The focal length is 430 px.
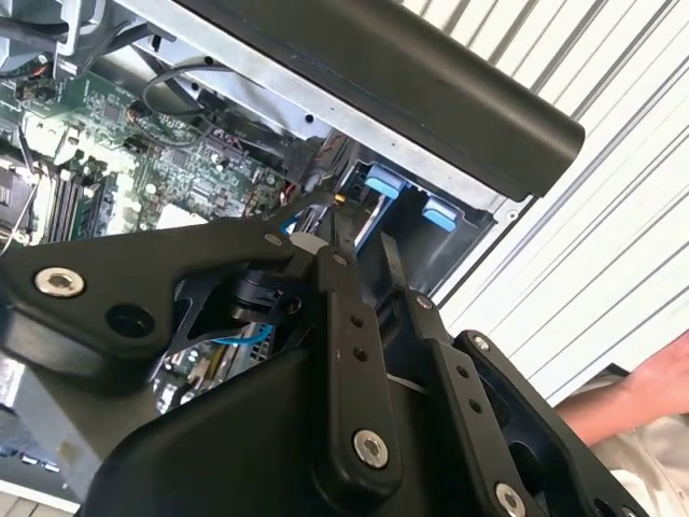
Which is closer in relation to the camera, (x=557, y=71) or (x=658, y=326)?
(x=557, y=71)

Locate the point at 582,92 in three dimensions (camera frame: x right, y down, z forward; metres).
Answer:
(0.173, -0.119, 0.304)

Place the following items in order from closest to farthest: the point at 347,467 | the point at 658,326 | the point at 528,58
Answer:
1. the point at 347,467
2. the point at 528,58
3. the point at 658,326

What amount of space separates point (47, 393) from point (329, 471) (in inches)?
1.69

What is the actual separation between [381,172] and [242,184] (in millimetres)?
187

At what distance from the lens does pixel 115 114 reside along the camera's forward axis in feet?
1.083

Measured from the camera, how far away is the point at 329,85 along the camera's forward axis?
6.40 inches

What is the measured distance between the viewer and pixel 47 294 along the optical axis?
0.064 meters

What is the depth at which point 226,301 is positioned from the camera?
105 millimetres

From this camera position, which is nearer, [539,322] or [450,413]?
[450,413]

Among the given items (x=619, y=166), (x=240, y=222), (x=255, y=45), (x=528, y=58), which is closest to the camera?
(x=240, y=222)

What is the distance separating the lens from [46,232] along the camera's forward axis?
15.30 inches

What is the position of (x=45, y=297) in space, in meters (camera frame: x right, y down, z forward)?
(-0.045, 0.006, 0.064)

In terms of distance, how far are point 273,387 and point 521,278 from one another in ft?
1.201

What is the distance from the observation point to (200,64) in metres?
0.229

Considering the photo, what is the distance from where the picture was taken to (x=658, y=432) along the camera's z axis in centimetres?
60.9

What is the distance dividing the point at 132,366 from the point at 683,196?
415 mm

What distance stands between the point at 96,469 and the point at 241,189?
310 mm

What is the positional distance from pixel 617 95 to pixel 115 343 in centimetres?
35.7

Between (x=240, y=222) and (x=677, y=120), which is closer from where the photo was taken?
(x=240, y=222)

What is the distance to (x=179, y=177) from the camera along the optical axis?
352 millimetres

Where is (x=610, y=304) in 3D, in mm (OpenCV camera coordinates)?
(256, 45, 403)

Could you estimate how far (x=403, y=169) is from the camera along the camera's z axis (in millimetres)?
193
